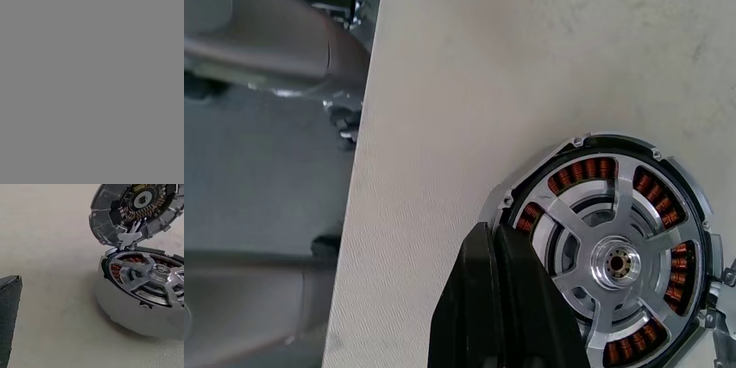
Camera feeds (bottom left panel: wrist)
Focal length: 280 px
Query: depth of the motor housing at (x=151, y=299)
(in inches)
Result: 7.5 in
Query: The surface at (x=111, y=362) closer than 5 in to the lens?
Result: no
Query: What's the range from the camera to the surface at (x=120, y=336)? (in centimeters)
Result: 19.2 cm
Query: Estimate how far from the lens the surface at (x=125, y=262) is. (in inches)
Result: 8.7 in
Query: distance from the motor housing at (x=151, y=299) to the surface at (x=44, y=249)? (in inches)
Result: 4.7 in
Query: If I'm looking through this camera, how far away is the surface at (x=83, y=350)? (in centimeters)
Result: 17.6 cm
